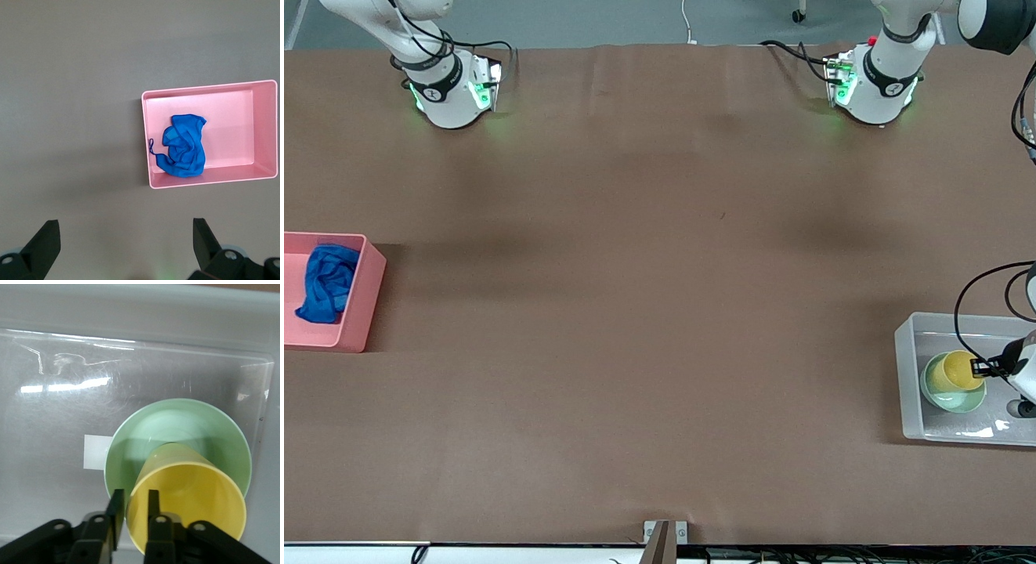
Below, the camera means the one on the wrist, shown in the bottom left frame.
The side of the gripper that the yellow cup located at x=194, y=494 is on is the right.
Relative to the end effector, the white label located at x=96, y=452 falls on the left.
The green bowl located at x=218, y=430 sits 4.1 inches from the gripper's fingertips.
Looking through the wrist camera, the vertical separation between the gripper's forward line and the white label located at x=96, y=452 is 1.2 inches up.
